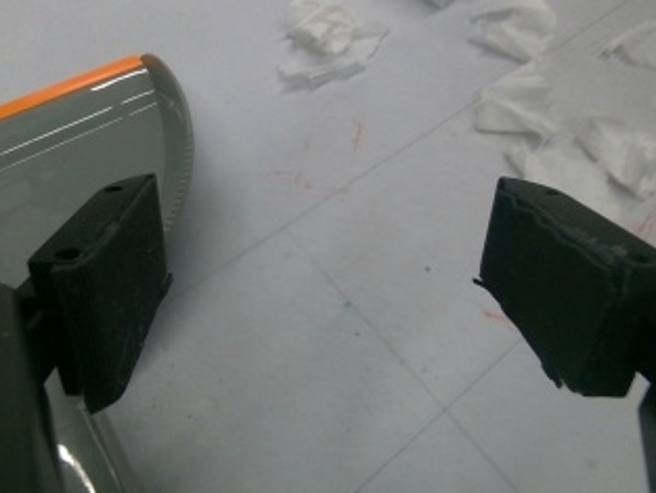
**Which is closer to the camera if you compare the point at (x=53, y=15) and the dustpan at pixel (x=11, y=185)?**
The dustpan at pixel (x=11, y=185)

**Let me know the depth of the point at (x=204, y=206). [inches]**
7.7 in

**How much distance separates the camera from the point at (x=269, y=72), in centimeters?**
23.5 cm

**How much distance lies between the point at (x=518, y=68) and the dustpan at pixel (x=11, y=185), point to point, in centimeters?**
24.5 cm

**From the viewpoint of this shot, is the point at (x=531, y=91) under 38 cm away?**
Yes

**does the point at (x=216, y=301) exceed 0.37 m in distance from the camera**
No

